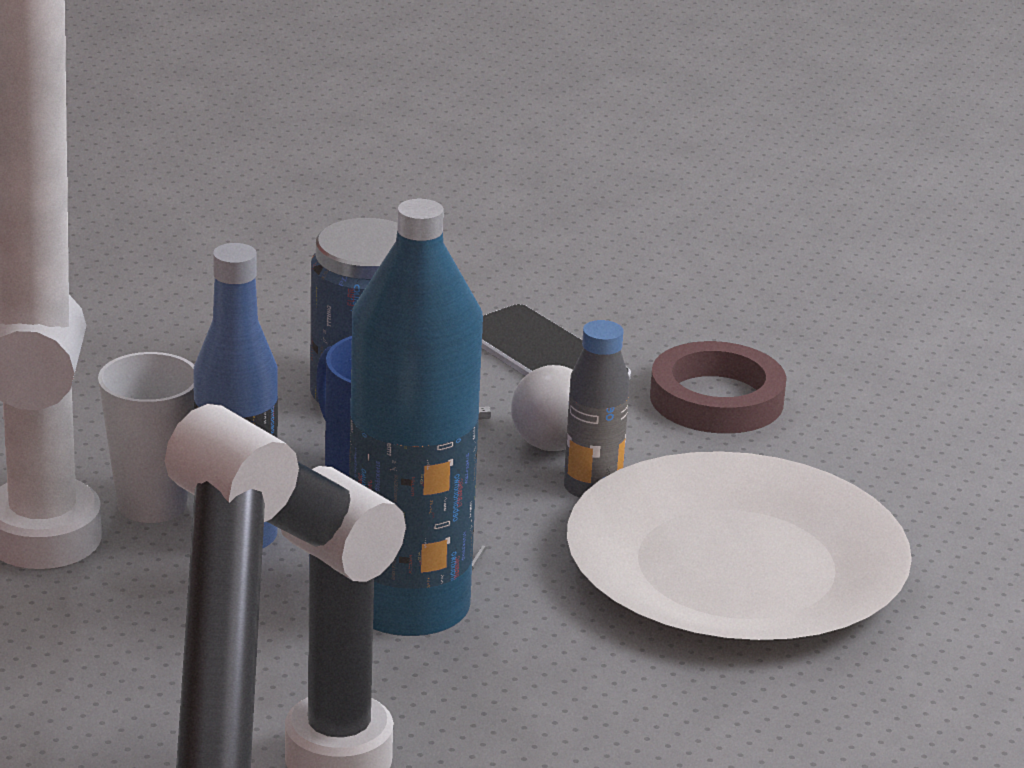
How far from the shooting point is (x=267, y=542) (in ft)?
6.67

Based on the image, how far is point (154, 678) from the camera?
1887 mm

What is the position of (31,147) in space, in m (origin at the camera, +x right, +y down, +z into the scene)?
(-0.319, -0.157, 1.845)

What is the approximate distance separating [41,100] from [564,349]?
60.6cm

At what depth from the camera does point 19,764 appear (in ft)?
5.90

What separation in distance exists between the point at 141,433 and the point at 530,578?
300 millimetres

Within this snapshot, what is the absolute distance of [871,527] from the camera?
2.06 metres

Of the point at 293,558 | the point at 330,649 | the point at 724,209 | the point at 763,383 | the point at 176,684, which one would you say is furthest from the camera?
the point at 724,209

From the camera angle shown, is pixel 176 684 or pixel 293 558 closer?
pixel 176 684

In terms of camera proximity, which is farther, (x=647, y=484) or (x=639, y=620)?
(x=647, y=484)

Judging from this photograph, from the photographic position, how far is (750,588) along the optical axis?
2.01 metres

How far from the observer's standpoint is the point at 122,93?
2727mm

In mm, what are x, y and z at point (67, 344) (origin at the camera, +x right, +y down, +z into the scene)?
(-307, -27, 1918)

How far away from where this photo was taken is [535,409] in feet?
6.99

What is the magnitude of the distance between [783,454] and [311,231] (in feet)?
1.74

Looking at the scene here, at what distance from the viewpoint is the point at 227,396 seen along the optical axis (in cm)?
195.9

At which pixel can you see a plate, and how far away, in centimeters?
(739, 545), 205.6 centimeters

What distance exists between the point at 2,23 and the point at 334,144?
856 mm
